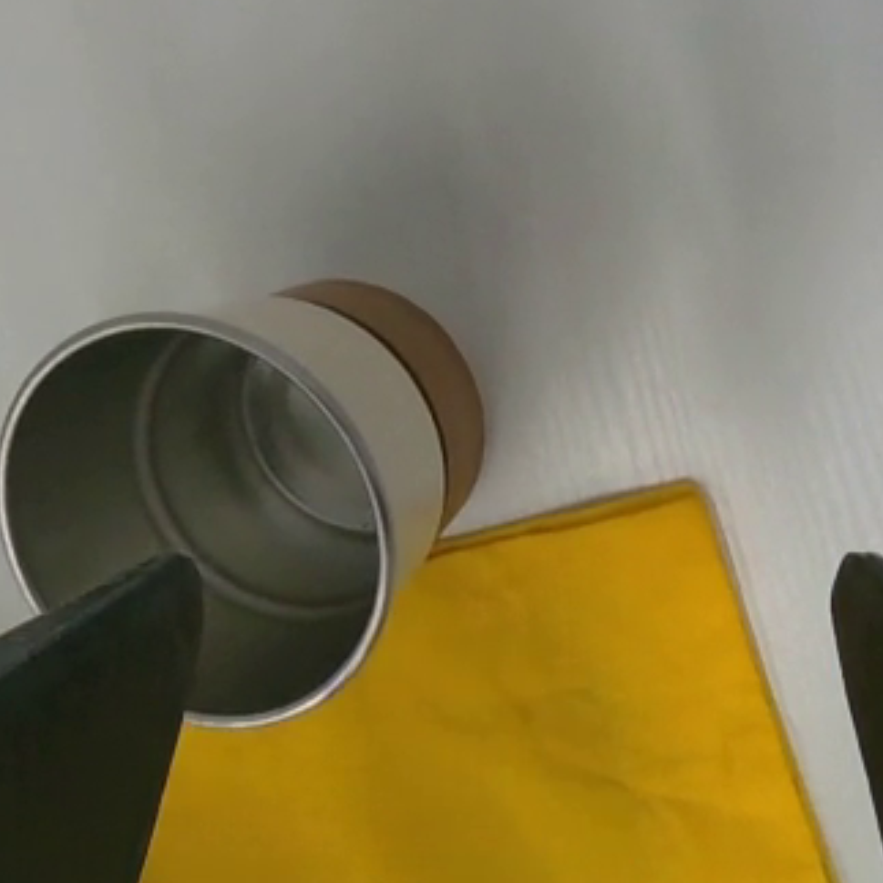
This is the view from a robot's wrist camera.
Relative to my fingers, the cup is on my left.
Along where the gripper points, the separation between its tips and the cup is 8.8 cm.
